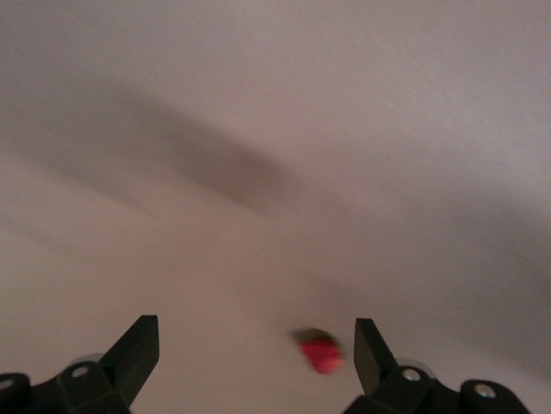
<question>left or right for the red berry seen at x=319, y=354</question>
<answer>right</answer>
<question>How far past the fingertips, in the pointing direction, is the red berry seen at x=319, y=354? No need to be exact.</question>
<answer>13cm</answer>
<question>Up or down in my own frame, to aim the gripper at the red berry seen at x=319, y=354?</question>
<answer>down</answer>
